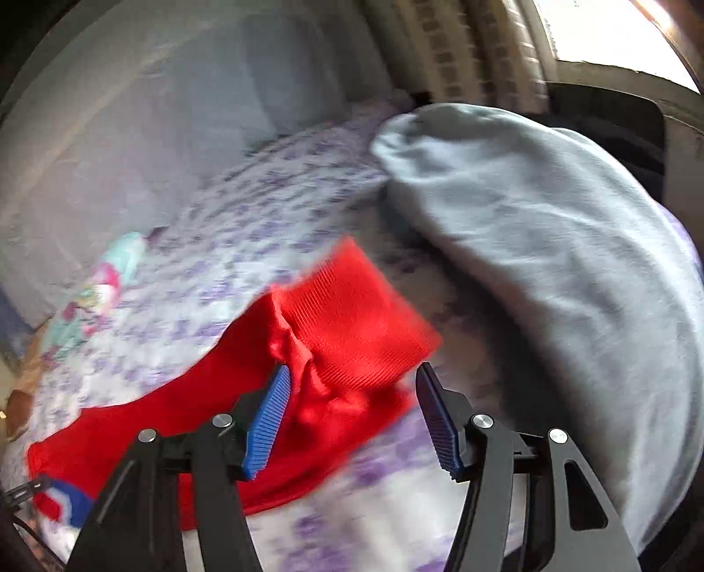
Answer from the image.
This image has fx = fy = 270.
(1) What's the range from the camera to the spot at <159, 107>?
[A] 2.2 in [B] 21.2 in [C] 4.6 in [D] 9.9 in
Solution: [B]
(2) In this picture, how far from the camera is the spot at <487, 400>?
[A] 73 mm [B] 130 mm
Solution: [B]
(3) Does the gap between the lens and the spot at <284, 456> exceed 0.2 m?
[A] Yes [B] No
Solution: [B]
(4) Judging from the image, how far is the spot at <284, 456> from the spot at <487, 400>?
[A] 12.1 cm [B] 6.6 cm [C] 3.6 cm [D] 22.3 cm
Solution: [A]
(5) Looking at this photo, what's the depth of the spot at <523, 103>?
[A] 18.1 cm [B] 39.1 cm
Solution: [B]
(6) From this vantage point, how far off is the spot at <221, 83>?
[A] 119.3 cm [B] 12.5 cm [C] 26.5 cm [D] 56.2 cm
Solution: [D]
